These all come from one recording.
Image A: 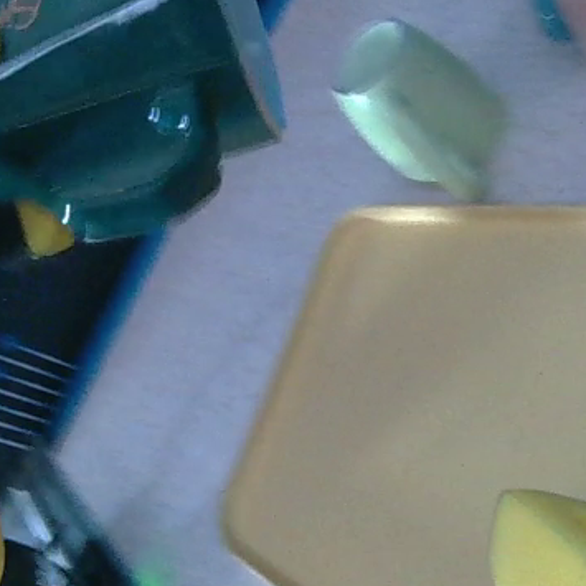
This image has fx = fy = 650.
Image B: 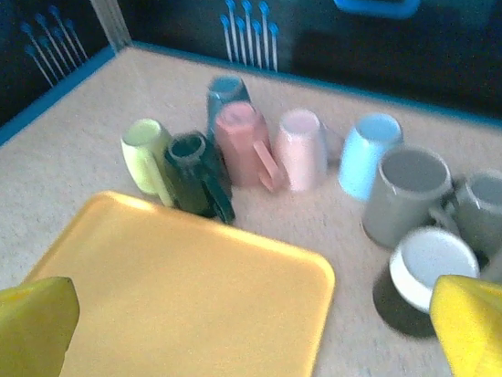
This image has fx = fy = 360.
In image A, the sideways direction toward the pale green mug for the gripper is right.
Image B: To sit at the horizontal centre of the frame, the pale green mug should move right.
